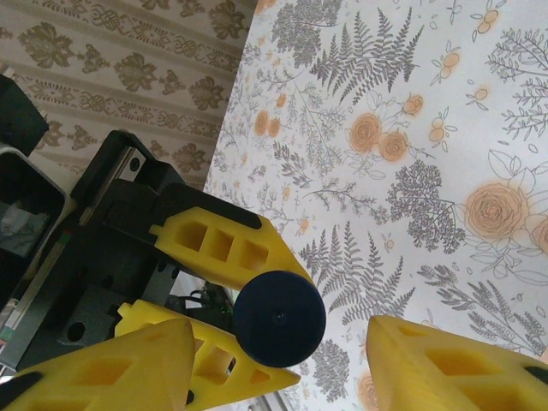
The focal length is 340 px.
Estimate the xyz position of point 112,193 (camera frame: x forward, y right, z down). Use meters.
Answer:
(0.126, -0.062, -0.004)

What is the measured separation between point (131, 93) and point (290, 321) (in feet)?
2.082

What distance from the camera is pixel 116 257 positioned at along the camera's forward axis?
5.15 inches

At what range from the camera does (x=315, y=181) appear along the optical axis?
40.0 centimetres

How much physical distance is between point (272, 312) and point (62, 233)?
86 millimetres

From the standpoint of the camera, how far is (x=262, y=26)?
1.796 ft

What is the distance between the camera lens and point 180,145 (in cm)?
70.2

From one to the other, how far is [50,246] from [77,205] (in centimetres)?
1.8

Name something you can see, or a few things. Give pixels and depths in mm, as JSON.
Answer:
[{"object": "round cap", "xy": [280, 319], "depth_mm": 93}]

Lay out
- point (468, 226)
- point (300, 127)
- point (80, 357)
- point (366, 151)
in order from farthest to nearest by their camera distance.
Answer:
point (300, 127) > point (366, 151) > point (468, 226) > point (80, 357)

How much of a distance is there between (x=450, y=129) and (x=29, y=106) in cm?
27.5

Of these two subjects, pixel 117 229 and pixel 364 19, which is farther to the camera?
pixel 364 19

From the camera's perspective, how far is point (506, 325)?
22.2 centimetres

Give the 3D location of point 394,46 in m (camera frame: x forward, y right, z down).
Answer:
(0.321, 0.114, -0.154)

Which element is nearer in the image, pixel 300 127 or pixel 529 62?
pixel 529 62

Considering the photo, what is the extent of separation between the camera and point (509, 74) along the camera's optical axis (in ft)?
0.769

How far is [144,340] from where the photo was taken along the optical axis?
7.6cm

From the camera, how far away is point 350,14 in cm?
37.6
